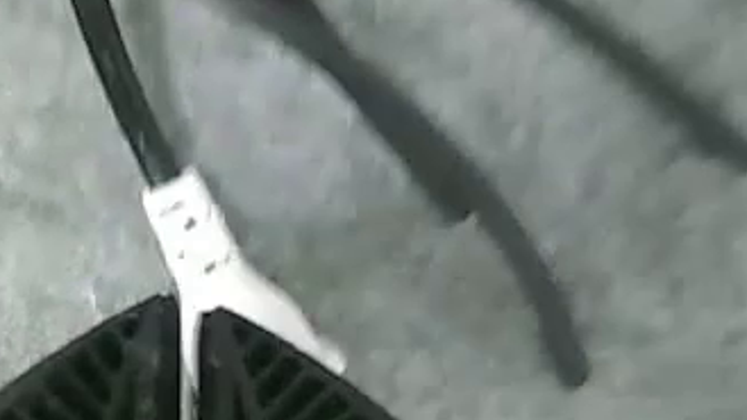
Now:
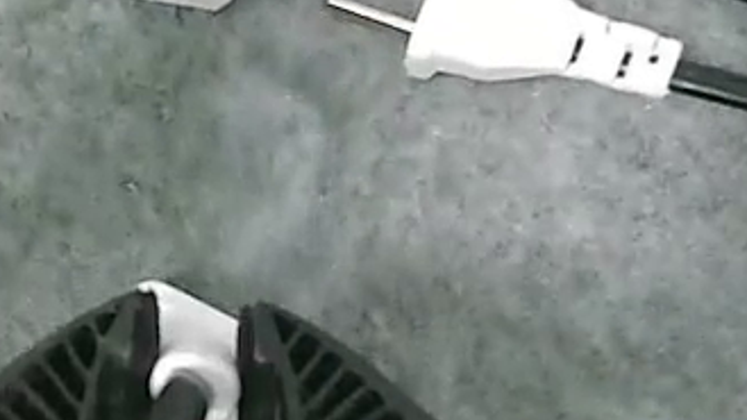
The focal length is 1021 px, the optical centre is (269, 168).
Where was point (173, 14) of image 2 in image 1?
out of view
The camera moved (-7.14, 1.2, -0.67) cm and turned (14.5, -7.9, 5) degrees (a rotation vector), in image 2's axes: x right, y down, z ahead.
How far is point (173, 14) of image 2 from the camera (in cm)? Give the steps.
In image 1: out of view, so can't triangulate
Estimated depth: about 16.6 cm
